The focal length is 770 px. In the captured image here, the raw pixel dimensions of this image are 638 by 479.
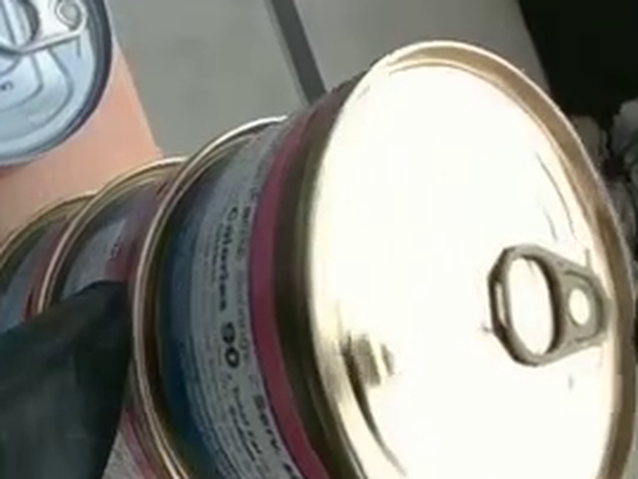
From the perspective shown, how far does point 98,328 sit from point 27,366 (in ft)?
0.047

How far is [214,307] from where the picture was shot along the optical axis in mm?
102

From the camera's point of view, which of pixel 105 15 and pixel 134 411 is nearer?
pixel 134 411

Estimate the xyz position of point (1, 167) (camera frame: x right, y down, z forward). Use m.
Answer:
(-0.084, -0.019, 0.206)

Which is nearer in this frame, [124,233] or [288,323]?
[288,323]

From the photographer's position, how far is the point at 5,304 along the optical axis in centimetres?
17.1

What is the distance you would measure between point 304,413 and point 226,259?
0.90 inches

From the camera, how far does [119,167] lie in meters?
0.265

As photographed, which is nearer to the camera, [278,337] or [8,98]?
[278,337]

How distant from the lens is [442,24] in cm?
206.4

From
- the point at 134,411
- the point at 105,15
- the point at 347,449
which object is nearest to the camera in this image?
the point at 347,449

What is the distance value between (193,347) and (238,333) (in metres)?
0.010

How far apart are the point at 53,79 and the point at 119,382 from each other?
139 mm

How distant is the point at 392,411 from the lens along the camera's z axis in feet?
0.307

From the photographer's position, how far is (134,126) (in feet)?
0.890

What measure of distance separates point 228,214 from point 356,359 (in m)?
0.027

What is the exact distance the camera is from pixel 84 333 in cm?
9.0

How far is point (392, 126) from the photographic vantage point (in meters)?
0.102

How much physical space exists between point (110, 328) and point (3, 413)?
2.6 centimetres

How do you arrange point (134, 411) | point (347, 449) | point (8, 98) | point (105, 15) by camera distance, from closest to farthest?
1. point (347, 449)
2. point (134, 411)
3. point (8, 98)
4. point (105, 15)

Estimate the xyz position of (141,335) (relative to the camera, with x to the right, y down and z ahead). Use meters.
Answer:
(-0.025, 0.014, 0.112)

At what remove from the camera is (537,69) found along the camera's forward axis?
7.810 feet

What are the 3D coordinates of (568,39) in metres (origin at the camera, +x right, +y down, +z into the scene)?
(0.757, -0.610, 2.309)
